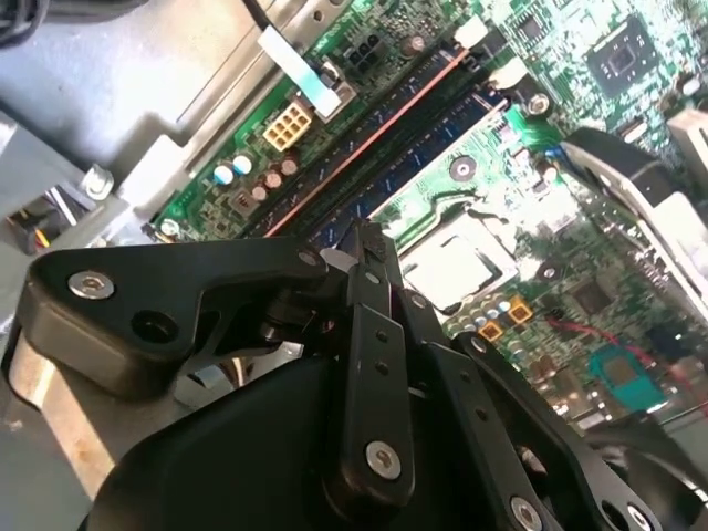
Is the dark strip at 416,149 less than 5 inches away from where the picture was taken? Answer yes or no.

No.

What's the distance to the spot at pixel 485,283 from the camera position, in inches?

Approximately 8.7 inches.

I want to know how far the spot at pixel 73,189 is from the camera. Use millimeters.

Maybe 193 millimeters.

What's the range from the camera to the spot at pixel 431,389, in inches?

Maybe 3.5 inches.

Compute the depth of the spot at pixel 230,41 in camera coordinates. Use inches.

It's roughly 7.2 inches from the lens.

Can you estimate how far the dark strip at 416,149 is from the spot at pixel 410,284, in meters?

Roughly 0.074 meters in a straight line.

